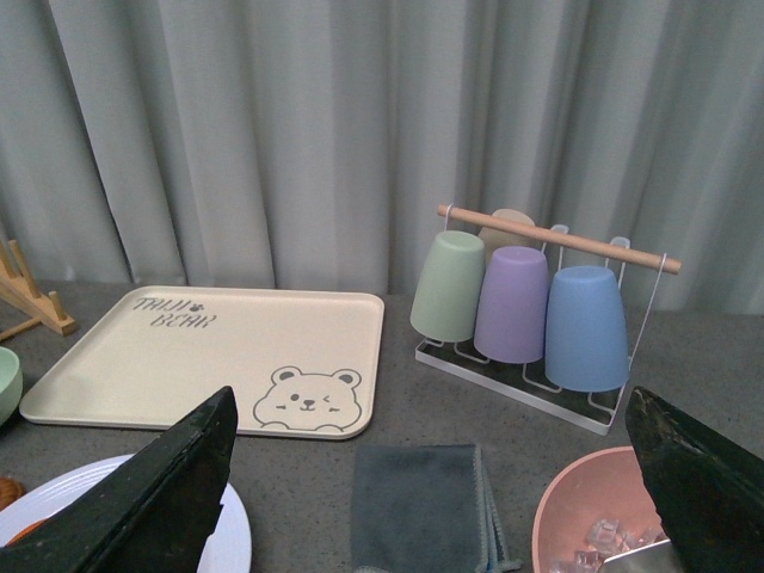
Image up/down needed from the tool axis for the pink bowl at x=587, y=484 = down
the pink bowl forward offset from fingertips along the tool axis (cm) = 15.4
approach-axis distance from fingertips to the wooden drying rack at x=664, y=263 (cm) = 31.4
the pink bowl side-to-side offset relative to the gripper (cm; count right as positive) = 14.2
